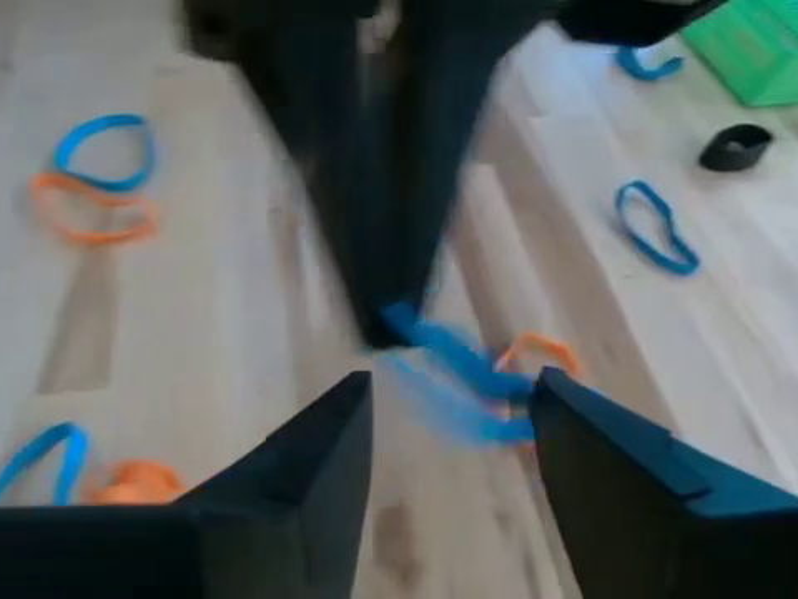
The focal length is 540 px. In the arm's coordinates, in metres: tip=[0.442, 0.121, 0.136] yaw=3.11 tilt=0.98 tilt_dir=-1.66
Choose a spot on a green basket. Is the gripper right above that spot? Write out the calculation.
Green basket: at (788, 50)
Spot straight below the gripper: (401, 540)
Error right in the image ≈ 0.277 m
Error up in the image ≈ 0.331 m
Image right, in the arm's axes = (cos(yaw), sin(yaw)) = (cos(3.11), sin(3.11)) = (-1.000, 0.032)
Image up, in the arm's axes = (-sin(yaw), cos(yaw)) = (-0.032, -1.000)
Move = error right × image right + error up × image up = 0.277 × (-1.000, 0.032) + 0.331 × (-0.032, -1.000) = (-0.288, -0.322) m
Goal = tip + move = (0.442, 0.121) + (-0.288, -0.322) = (0.154, -0.201) m
Length of the move = √((-0.288)² + (-0.322)²) = 0.432 m
Lined up (within 0.02 m)? 0.432 ≥ 0.02, so no
